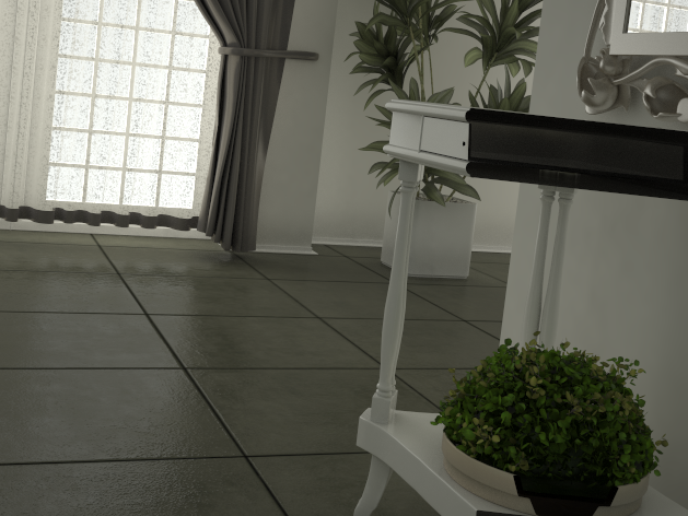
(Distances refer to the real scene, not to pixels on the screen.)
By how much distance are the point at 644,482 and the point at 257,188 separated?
3055mm

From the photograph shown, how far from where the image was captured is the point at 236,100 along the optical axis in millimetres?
4129

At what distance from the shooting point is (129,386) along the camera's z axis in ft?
8.18

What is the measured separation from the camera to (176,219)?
4384 mm

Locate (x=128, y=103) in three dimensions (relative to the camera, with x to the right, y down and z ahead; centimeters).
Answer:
(-96, -69, 425)

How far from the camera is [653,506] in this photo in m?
1.58

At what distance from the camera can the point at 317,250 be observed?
15.9 ft

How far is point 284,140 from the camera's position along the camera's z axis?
4590 mm

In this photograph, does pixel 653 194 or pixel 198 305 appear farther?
pixel 198 305

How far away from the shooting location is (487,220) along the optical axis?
544 centimetres

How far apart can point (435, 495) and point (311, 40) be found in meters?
3.27

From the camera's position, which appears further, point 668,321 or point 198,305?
point 198,305

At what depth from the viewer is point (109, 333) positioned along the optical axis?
294cm

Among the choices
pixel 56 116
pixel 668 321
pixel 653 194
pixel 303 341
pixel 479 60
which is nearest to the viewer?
pixel 653 194

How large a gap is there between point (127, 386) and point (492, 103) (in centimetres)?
260

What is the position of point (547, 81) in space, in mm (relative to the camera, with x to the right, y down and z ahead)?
(470, -408, 2217)

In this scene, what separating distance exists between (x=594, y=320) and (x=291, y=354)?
1149mm

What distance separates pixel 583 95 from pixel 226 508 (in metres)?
1.07

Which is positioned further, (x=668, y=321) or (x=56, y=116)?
(x=56, y=116)

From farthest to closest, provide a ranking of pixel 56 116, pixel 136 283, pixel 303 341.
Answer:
pixel 56 116, pixel 136 283, pixel 303 341

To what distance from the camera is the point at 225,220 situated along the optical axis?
4.20m

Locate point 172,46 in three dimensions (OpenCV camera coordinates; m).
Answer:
(-0.76, -0.94, 4.20)

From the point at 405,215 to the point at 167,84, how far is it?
2714 mm
